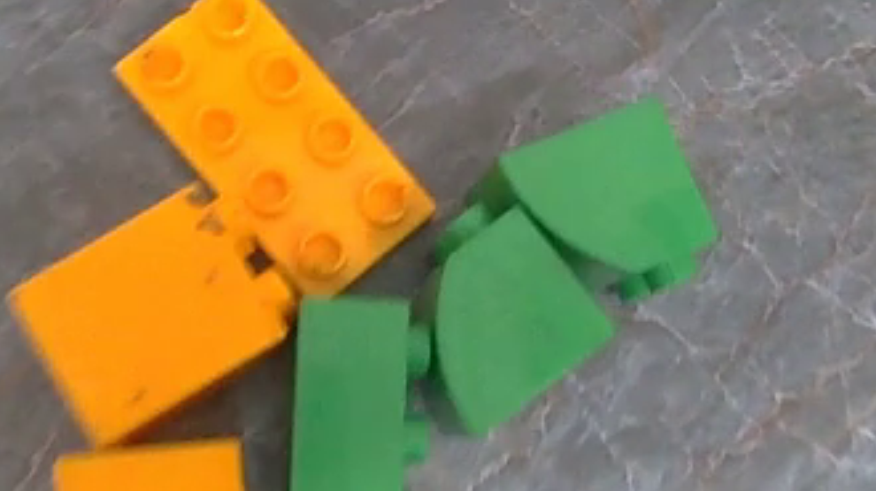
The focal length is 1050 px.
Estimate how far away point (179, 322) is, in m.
0.181
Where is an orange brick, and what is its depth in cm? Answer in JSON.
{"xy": [221, 78], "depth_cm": 20.7}
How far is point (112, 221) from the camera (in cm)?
21.4
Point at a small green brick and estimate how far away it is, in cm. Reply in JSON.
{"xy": [357, 436], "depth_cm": 17.9}
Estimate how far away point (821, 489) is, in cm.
21.2
